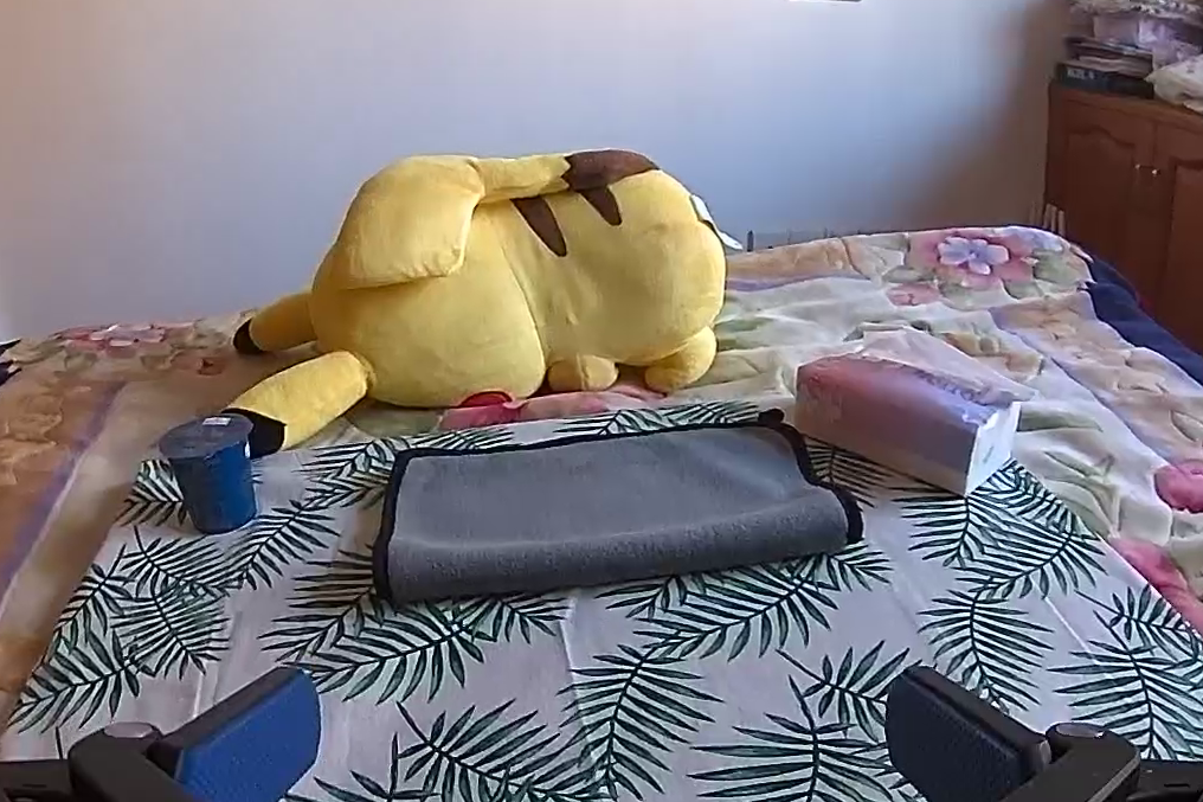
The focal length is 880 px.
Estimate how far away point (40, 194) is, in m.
1.551
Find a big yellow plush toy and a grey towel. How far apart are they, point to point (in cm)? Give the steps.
Big yellow plush toy: at (465, 278), depth ≈ 75.1 cm
Grey towel: at (689, 498), depth ≈ 58.3 cm
Gap across the image ≈ 25.7 cm
Depth gap = 75.1 - 58.3 = 16.8 cm
Distance = √(gap across the image² + depth gap²) = √(25.7² + 16.8²) = 30.7 cm
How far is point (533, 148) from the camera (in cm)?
170.5
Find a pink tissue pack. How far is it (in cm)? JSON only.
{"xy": [945, 428], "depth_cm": 58.2}
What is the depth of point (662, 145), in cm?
173.7
